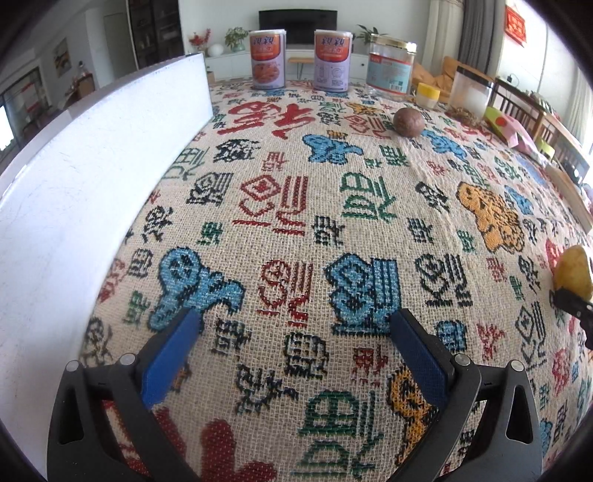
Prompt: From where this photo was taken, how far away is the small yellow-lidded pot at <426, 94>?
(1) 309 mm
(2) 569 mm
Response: 1

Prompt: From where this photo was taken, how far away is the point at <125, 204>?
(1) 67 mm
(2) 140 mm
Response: 2

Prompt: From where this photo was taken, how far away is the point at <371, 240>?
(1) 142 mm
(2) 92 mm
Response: 1

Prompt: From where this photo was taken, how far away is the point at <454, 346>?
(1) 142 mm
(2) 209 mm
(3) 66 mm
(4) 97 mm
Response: 4

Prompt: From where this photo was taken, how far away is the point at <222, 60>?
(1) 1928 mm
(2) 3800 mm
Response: 1

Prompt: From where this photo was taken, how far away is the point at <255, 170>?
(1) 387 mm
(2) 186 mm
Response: 2

